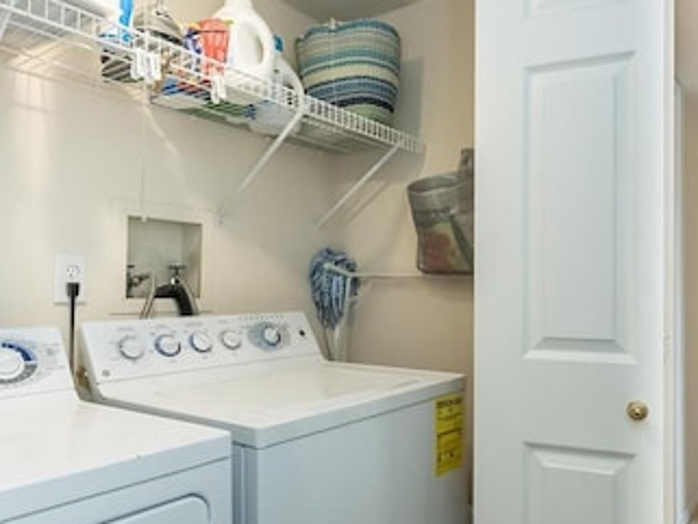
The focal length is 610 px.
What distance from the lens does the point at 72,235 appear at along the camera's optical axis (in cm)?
174

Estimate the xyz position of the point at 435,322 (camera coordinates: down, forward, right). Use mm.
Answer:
(223, 2214, 326)

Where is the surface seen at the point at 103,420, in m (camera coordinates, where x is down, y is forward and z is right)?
(0.30, 1.22, -0.46)

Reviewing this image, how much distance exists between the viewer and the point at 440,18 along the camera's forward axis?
2.26 m

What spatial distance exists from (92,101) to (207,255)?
1.81ft

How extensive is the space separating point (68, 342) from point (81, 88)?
686mm

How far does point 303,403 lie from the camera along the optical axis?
1.33 m

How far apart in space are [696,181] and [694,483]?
1.64m

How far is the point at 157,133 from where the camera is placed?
6.34 feet

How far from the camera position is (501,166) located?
4.73 feet

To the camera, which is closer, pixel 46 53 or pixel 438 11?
pixel 46 53

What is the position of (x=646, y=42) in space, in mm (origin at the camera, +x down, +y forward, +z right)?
(-468, 1255, 639)

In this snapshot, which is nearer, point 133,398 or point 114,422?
point 114,422

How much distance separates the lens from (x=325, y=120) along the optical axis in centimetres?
191

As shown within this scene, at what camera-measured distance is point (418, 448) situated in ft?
4.94

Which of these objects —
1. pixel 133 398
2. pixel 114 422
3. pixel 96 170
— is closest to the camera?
pixel 114 422

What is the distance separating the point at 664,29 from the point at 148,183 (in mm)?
1441

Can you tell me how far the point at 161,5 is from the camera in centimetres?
180

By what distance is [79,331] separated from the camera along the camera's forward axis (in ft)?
5.29

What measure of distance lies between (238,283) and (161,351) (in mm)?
522

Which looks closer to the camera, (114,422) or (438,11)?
(114,422)

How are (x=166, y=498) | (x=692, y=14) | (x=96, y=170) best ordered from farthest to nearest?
(x=692, y=14)
(x=96, y=170)
(x=166, y=498)

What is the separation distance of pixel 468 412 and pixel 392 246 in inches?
26.6
